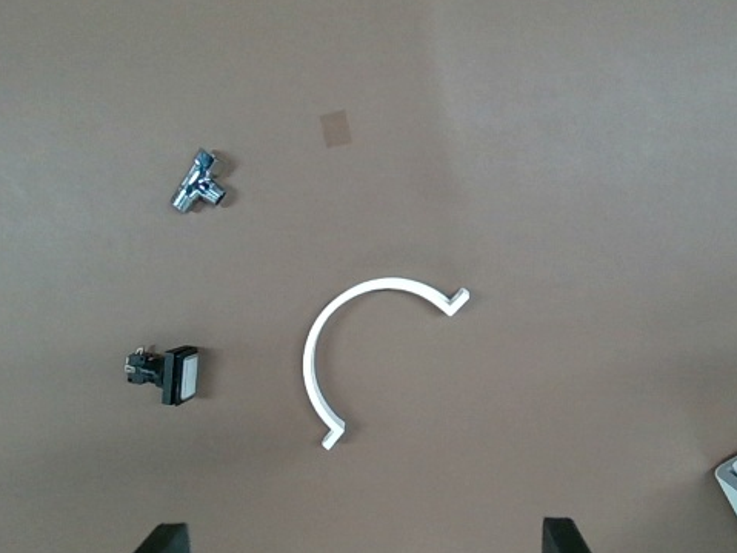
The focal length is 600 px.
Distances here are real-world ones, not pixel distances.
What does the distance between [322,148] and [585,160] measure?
0.796 feet

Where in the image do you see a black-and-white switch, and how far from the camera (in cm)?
(168, 375), 54.2 cm

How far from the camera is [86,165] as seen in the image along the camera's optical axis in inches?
22.15

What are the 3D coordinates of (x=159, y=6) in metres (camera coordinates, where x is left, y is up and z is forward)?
(0.184, 0.237, 0.549)

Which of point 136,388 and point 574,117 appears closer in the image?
point 574,117

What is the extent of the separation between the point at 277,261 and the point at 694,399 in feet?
1.400

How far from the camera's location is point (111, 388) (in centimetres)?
57.9

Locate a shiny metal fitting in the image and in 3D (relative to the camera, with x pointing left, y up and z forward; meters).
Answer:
[197, 184], at (0.152, 0.082, 0.547)

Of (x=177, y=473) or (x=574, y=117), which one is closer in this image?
(x=574, y=117)

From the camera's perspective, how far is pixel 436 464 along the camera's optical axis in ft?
1.884

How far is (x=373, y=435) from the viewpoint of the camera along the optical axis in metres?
0.574

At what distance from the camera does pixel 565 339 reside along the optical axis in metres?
0.560

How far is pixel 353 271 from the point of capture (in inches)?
22.11

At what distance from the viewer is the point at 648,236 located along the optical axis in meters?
0.549

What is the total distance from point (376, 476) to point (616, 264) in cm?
30.9

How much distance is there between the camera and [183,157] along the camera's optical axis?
1.834 ft

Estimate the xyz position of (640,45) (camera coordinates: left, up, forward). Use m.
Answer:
(-0.248, 0.210, 0.536)

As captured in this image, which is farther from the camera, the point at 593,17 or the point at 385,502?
the point at 385,502

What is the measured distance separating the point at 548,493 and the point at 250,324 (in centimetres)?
33.7
